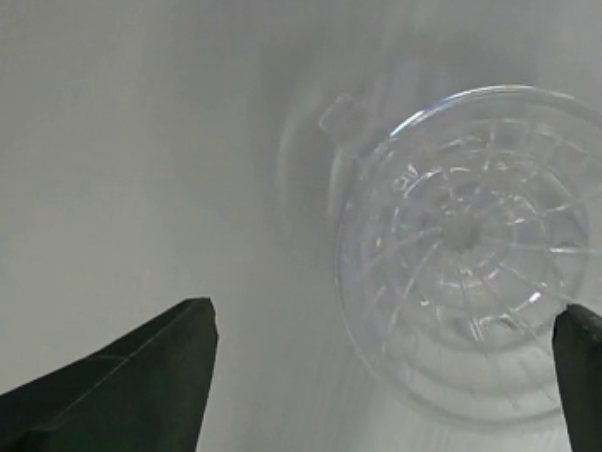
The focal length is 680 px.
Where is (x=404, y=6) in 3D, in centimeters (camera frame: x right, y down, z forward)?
(4.2, -8.9, 26.9)

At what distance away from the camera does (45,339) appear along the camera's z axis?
293 mm

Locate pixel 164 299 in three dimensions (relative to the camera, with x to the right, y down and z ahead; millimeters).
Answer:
(-56, 31, 288)

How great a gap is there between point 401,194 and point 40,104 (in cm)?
15.0

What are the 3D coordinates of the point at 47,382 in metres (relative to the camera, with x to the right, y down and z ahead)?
(-0.037, 0.023, 0.103)

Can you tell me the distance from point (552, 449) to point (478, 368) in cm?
5.1

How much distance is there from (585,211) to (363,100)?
105mm

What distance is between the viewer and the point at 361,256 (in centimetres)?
28.1

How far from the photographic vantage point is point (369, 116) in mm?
275

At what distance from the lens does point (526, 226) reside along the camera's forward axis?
0.28 meters

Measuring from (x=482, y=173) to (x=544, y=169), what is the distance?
0.086ft

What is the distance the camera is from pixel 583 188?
0.895 feet

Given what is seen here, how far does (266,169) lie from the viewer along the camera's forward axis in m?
0.28

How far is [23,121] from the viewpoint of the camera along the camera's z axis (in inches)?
11.18

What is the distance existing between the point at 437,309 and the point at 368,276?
1.29 inches

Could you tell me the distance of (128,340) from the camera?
0.12 metres

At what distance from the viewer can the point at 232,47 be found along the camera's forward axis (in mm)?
276

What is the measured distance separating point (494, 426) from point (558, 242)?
86 mm
